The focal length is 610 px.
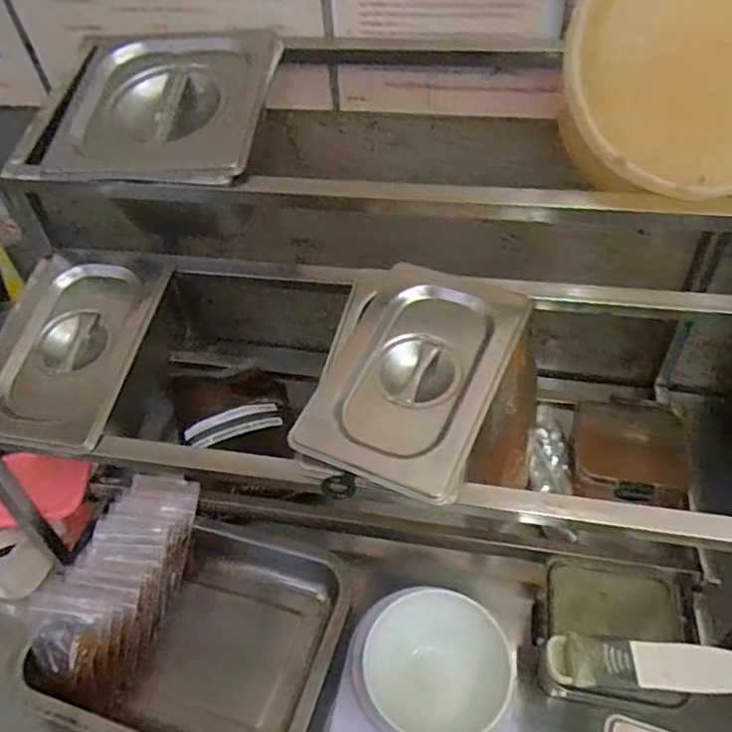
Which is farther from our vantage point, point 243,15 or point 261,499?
point 261,499

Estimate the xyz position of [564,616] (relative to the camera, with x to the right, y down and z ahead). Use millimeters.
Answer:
(180, 227, 553)

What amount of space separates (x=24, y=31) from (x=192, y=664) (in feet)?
2.075

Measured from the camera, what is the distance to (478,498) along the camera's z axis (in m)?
0.397

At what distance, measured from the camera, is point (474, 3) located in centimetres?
49.0

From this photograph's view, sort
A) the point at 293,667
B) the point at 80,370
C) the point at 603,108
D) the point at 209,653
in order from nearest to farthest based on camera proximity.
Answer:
1. the point at 603,108
2. the point at 80,370
3. the point at 293,667
4. the point at 209,653

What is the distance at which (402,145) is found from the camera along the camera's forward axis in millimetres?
611

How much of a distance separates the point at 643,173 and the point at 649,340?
0.366 m

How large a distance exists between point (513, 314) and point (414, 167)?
0.253 metres

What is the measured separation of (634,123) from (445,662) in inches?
16.10

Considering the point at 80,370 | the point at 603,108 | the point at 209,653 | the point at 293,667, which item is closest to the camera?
the point at 603,108

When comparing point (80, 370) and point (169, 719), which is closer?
point (80, 370)

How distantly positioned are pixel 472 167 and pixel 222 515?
1.423ft

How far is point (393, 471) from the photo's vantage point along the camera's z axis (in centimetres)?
39.2

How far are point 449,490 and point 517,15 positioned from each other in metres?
0.377

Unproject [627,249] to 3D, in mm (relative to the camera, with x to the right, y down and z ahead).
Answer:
(271, -121, 633)

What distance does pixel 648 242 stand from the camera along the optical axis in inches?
24.31

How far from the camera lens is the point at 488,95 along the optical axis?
54.8 centimetres

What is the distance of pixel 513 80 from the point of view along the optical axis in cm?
53.2

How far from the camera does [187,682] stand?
58.0 centimetres

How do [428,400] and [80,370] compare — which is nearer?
[428,400]

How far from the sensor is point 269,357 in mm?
775

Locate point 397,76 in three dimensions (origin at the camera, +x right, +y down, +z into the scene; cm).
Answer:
(2.9, -26.4, 55.6)
